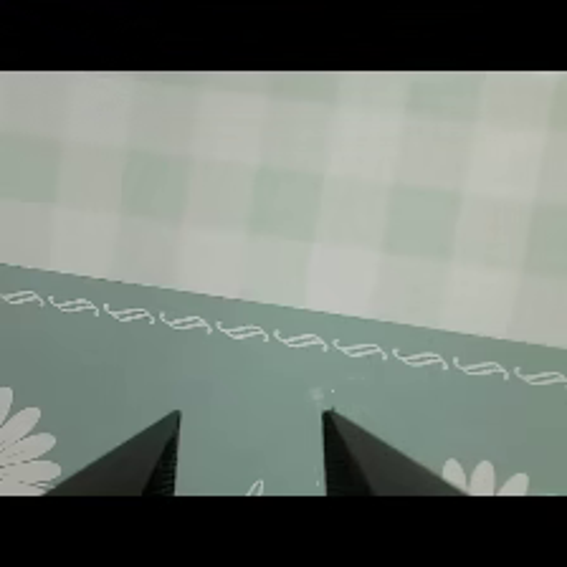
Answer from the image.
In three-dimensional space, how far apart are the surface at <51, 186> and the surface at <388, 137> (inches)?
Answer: 7.9in
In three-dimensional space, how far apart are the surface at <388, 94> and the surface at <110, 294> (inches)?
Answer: 7.9in
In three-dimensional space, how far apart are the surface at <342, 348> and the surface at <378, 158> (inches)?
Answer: 4.4in
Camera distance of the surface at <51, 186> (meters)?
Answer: 0.351m
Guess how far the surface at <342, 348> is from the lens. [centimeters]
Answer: 34.1cm
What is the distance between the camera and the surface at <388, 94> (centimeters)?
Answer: 33.1cm
